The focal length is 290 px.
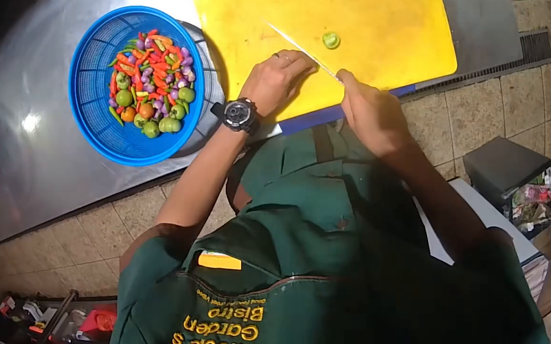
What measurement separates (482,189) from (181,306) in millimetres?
1482

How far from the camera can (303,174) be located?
368mm

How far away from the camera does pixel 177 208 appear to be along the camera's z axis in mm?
385

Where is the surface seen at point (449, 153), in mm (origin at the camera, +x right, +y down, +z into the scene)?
(926, -89, 1353)

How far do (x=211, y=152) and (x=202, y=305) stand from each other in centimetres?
23.6

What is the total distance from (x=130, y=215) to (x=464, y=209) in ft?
5.723

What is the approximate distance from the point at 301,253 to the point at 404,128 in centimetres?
23.4

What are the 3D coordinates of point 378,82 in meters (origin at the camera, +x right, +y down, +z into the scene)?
(0.184, -0.161, 0.484)

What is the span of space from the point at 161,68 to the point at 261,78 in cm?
20.5

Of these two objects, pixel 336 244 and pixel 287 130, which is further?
pixel 287 130

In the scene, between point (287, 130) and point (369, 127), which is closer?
point (369, 127)

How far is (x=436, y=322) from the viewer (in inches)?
7.39

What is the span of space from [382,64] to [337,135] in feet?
0.517

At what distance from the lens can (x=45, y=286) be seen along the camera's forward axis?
2.059 meters

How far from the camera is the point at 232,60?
48.8 centimetres

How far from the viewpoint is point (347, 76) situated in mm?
401

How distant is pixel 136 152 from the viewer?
0.499 metres

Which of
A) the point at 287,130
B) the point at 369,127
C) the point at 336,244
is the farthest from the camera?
the point at 287,130

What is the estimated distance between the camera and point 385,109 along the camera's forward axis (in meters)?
0.373

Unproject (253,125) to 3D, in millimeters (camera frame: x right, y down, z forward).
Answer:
(-34, -71, 442)

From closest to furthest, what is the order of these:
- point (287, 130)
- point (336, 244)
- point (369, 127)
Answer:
point (336, 244), point (369, 127), point (287, 130)

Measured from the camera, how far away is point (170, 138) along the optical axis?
50.8cm
